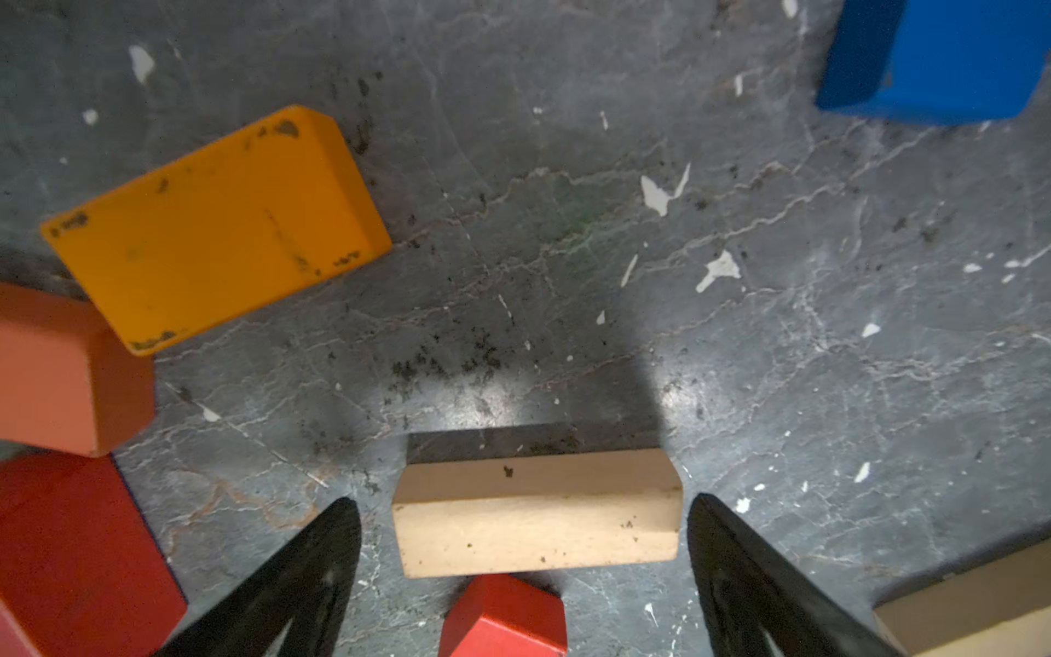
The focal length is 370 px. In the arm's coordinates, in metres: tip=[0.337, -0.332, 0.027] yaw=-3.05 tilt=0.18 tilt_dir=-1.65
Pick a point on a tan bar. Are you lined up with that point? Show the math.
Tan bar: pixel (537, 521)
Spot straight below the gripper: (521, 518)
Error right in the image: about 0.004 m
Error up in the image: about 0.000 m
Image right, in the arm's axes = (cos(yaw), sin(yaw)) = (cos(-3.05), sin(-3.05)) = (-0.996, -0.091)
Image up, in the arm's axes = (-sin(yaw), cos(yaw)) = (0.091, -0.996)
Move = error right * image right + error up * image up = 0.004 * (-0.996, -0.091) + 0.000 * (0.091, -0.996) = (-0.004, 0.000) m
Goal = tip + move = (0.337, -0.332) + (-0.004, 0.000) = (0.333, -0.332) m
Distance to move = sqrt((-0.004)^2 + 0.000^2) = 0.004 m
Lined up (within 0.02 m)? 0.004 < 0.02, so yes
